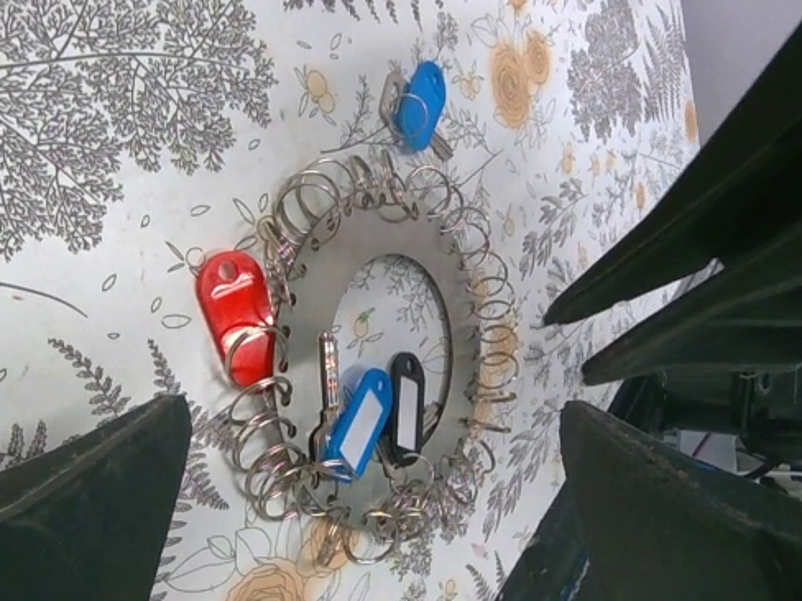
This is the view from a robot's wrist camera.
### What is the lateral distance, with direction, from the gripper tips to the blue-tagged key near x=360, y=426?
The left/right displacement of the blue-tagged key near x=360, y=426 relative to the tool tip is 0.2 inches to the left.

### Can you tell me the distance from the gripper's fingers to the red key near x=232, y=284?
Right now, the red key near x=232, y=284 is 3.1 inches from the gripper tips.

### Does the TCP fall short of the blue-tagged key near x=360, y=426 after 0.8 inches along its heading? (Y/N)
Y

